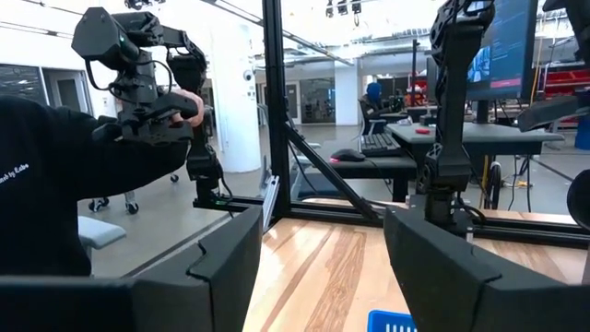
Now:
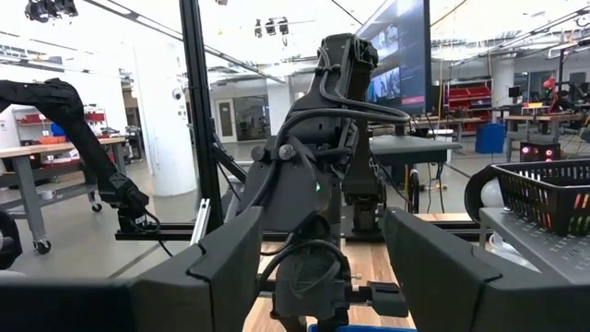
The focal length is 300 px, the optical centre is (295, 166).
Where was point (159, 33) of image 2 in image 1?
[234, 16]
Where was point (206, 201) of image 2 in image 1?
[275, 178]
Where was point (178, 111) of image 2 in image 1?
[248, 91]
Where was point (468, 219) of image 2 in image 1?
[569, 221]
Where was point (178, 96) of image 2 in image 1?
[248, 77]
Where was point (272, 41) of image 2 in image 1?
[343, 20]
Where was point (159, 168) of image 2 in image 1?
[227, 145]
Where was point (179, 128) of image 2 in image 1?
[248, 108]
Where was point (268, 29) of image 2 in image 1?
[340, 9]
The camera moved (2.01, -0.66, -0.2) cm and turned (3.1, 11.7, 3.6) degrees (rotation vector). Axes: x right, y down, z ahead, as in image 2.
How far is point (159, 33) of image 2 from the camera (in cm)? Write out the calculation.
Same point in image 1: (234, 16)
Lens distortion: small
Without the rotation = (234, 16) rotated by (-3.1, -11.7, -3.6) degrees = (160, 33)
Parallax in x = 160 − 159 = 1 px, too small to triangulate
Depth ≈ 365.9 cm
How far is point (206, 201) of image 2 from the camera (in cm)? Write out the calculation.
Same point in image 1: (275, 178)
Lens distortion: small
Without the rotation = (275, 178) rotated by (-3.1, -11.7, -3.6) degrees = (213, 198)
Parallax in x = 213 − 206 = 7 px, too small to triangulate
Depth ≈ 70.6 cm
